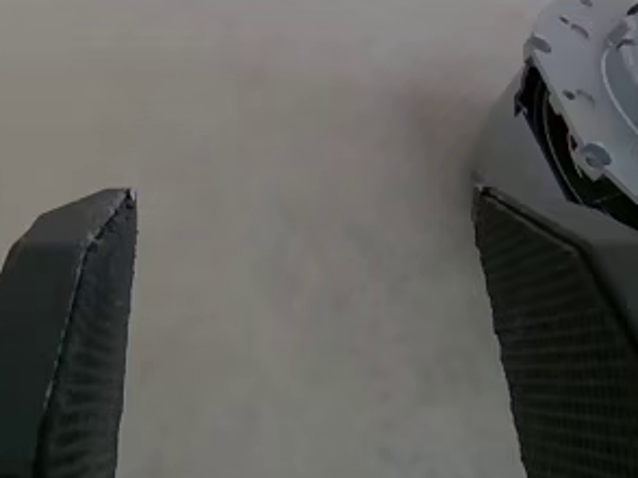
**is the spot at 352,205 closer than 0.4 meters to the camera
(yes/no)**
Yes

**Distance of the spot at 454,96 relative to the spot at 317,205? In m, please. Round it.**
0.07 meters

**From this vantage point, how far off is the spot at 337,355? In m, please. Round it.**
0.19 meters

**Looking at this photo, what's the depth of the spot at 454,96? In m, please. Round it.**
0.26 meters

